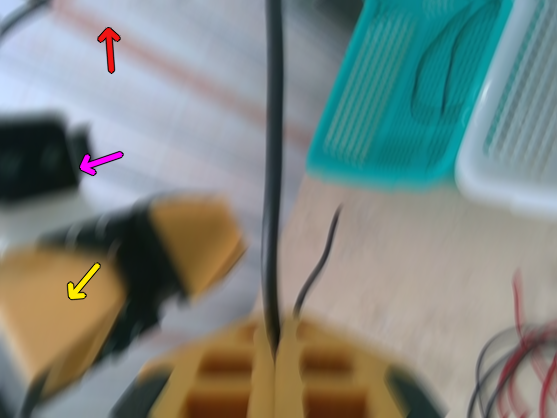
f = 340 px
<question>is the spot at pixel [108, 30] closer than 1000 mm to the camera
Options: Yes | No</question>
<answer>Yes</answer>
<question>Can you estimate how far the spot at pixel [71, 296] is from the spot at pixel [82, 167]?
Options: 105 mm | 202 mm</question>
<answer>105 mm</answer>
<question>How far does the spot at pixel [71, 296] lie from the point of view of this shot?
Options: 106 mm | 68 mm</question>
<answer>106 mm</answer>
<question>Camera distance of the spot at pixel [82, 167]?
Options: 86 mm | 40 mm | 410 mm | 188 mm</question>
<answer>188 mm</answer>
